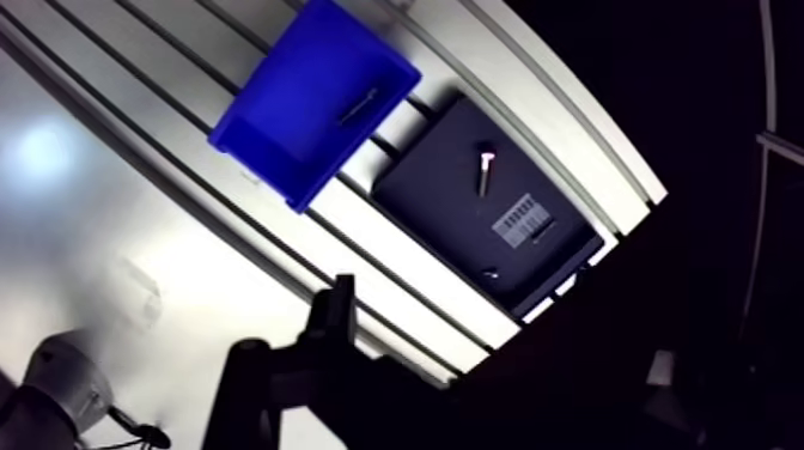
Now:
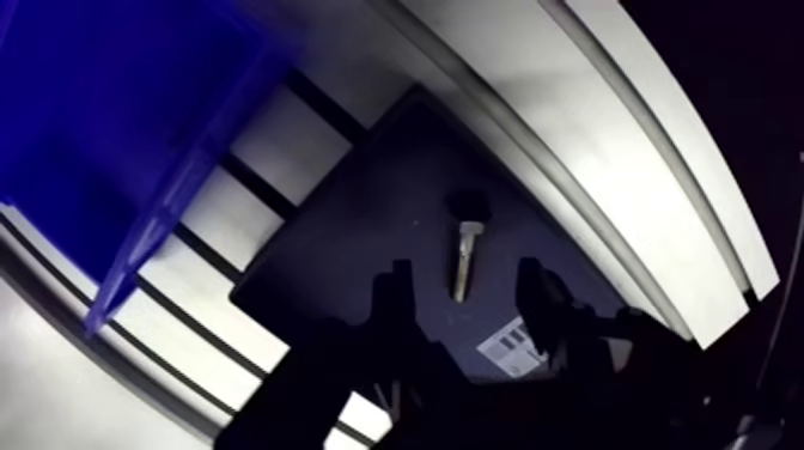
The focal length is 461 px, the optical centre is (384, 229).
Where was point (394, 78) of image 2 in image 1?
[450, 89]
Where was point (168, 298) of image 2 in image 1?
[314, 212]
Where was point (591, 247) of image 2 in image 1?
[547, 170]
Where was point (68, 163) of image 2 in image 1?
[261, 130]
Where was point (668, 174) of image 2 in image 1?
[584, 132]
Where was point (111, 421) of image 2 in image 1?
[248, 313]
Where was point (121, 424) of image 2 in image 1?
[257, 314]
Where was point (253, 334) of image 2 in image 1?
[367, 229]
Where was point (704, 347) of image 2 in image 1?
[625, 234]
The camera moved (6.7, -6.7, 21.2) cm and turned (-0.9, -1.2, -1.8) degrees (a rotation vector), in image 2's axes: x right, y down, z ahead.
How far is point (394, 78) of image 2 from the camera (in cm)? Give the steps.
In image 1: (450, 89)
Lens distortion: small
With the camera's turn undone = (450, 89) rotated by (0.9, 1.2, 1.8) degrees = (465, 83)
Parallax in x = 465 − 394 = 71 px
Pixels from centre = 465 − 384 = 81 px
Depth = (focal length × move right − pixels from centre × move ahead) ÷ parallax = (461 × 6.7 − 81 × 21.2) ÷ 71 = (3088.7 − 1717.2) ÷ 71 = 1371.5 ÷ 71 = 19.3 cm
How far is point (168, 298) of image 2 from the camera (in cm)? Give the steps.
In image 1: (314, 212)
Lens distortion: too large to triangulate
Depth by eye ≈ 24.8 cm
